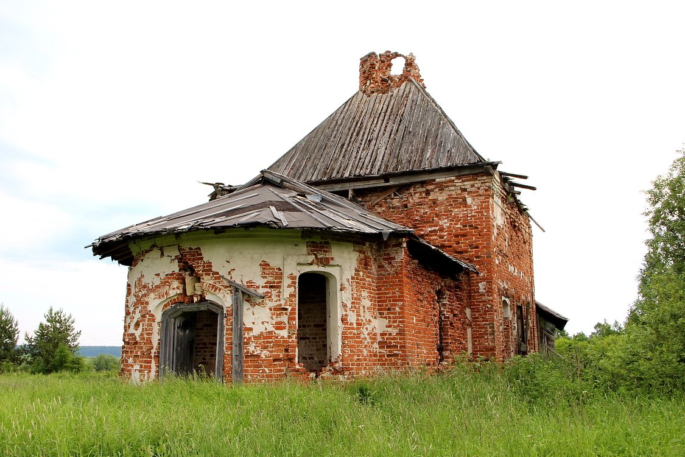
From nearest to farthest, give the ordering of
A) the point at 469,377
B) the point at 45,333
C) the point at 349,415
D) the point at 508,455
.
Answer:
the point at 508,455 → the point at 349,415 → the point at 469,377 → the point at 45,333

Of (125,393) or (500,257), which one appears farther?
(500,257)

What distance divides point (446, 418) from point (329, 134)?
11.1 m

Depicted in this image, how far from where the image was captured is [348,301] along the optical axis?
32.5ft

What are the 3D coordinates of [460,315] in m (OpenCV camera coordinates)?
(2.52, 1.87, 12.45)

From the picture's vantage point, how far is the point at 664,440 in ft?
17.5

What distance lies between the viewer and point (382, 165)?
1400 cm

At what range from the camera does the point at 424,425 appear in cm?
603

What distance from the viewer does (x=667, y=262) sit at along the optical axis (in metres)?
22.0

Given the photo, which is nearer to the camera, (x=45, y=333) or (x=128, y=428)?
(x=128, y=428)

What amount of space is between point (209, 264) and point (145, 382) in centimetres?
209

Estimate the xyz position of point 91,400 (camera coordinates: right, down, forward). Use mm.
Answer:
(-2871, 1957, 6656)

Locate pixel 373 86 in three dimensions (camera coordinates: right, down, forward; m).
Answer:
(0.91, -4.15, 17.02)

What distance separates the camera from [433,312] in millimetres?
11477

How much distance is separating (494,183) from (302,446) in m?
9.26

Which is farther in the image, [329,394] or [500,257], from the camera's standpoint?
[500,257]

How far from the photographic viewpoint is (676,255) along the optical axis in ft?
70.9

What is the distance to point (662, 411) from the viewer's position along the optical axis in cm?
644

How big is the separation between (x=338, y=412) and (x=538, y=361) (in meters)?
4.64

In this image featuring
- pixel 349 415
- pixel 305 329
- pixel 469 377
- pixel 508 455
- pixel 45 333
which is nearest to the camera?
pixel 508 455

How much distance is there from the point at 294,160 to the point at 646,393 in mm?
10643

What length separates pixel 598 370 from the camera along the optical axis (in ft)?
28.3

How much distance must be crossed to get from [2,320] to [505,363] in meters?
33.2
